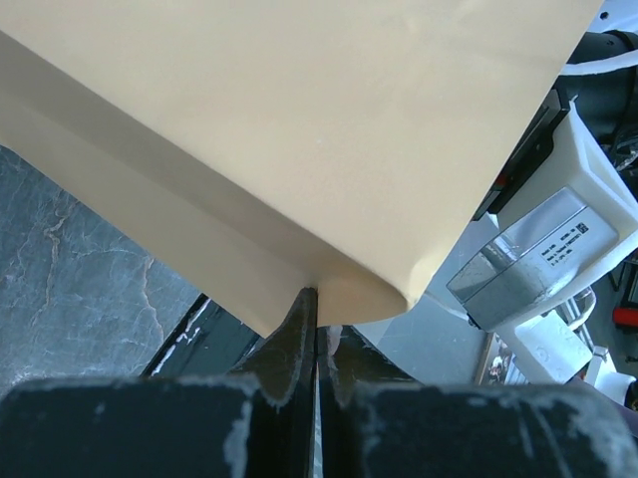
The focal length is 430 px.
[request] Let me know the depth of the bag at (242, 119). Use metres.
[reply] 0.117 metres
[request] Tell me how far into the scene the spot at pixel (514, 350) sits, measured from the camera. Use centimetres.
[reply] 15.7 centimetres
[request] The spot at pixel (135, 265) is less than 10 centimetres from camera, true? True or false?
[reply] False
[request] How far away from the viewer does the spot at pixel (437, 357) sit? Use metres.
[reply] 0.560 metres
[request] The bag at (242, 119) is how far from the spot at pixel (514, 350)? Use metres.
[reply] 0.125 metres
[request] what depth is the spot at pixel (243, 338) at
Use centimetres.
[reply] 37.1 centimetres
